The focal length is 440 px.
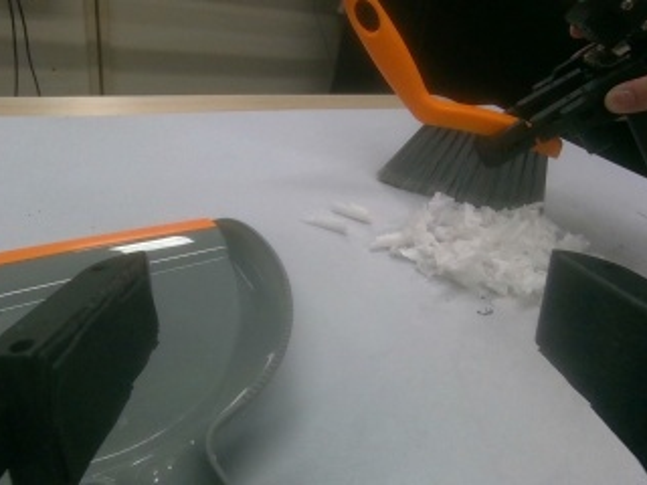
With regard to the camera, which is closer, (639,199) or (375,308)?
(375,308)

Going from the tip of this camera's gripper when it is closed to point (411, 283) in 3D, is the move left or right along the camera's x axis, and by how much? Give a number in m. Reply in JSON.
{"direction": "right", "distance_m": 0.050}

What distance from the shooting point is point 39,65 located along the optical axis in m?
1.18

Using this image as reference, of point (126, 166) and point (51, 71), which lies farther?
point (51, 71)

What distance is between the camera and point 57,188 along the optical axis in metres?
0.27

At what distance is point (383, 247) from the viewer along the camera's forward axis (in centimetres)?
30.0

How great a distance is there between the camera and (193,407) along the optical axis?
173mm

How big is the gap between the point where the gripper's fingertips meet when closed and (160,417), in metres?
0.10

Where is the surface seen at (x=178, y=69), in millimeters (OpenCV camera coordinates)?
(-485, -579, 1445)

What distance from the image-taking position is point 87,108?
1.348 feet

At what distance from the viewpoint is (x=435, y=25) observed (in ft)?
4.37

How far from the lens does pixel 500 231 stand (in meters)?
0.35

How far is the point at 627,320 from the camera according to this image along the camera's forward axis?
7.3 cm

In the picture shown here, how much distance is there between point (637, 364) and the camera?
0.07m

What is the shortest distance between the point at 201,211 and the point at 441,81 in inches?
48.26

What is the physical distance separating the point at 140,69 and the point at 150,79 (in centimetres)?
4.6

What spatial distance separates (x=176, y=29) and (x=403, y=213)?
1332mm

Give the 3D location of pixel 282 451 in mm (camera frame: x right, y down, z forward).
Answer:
(-16, 81, 169)

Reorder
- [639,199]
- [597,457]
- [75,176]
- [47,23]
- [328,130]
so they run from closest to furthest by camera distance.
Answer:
[597,457] < [75,176] < [328,130] < [639,199] < [47,23]

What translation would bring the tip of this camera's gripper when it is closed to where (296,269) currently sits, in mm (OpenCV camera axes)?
(-21, 9, 146)

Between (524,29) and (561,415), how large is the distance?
3.589 feet

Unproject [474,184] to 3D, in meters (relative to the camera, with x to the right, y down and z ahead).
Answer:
(0.134, -0.051, 0.398)

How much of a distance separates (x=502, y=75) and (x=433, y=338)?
108.4cm

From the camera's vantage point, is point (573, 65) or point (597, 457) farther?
point (573, 65)

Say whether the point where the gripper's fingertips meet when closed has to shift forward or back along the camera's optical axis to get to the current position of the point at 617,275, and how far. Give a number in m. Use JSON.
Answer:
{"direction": "back", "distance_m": 0.033}

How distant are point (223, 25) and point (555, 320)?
5.198ft

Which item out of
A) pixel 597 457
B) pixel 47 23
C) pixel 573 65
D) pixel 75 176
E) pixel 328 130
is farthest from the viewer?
pixel 47 23
